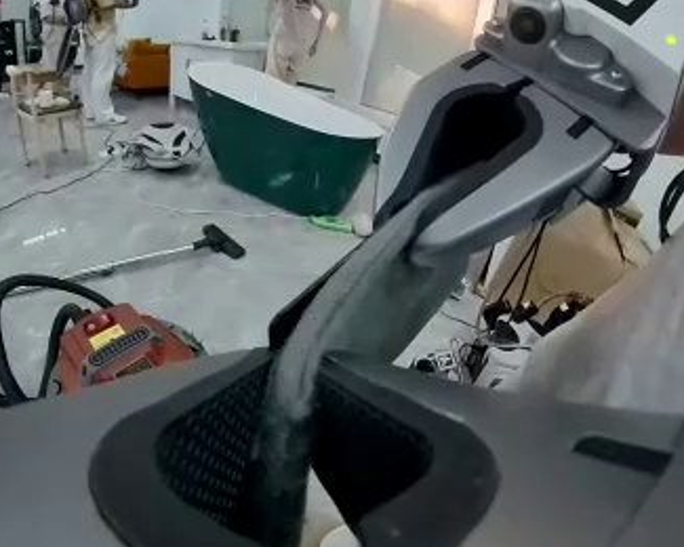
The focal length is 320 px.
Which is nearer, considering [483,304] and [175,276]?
[175,276]

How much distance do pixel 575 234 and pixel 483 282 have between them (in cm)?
46.7

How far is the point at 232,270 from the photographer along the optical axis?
4.232 feet

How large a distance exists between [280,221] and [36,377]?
1272 millimetres

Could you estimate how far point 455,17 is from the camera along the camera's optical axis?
1.880 m

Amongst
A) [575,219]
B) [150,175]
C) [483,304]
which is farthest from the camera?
[150,175]

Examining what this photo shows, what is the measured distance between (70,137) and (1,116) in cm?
136.8

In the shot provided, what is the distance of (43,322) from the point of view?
0.823 metres

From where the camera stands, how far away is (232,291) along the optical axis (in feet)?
3.972

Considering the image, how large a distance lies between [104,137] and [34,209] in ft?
3.788

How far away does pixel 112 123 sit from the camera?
2.209 m

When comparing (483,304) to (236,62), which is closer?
(483,304)

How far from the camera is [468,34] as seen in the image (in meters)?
1.912

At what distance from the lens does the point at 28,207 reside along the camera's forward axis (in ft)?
3.810

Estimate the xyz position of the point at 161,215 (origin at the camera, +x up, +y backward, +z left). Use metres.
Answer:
(0.268, -1.433, 0.918)

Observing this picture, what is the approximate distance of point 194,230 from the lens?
141.9 cm

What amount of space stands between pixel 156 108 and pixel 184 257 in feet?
8.817

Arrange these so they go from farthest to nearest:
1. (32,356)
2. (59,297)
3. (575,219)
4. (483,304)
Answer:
(483,304)
(575,219)
(59,297)
(32,356)

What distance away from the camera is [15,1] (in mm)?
2244

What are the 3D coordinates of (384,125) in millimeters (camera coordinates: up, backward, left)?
(1247, -2536, -396)

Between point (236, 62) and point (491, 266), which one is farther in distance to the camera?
point (236, 62)

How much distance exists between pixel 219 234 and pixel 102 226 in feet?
1.953

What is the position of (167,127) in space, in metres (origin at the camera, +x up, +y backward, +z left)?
(0.944, -1.737, 1.151)
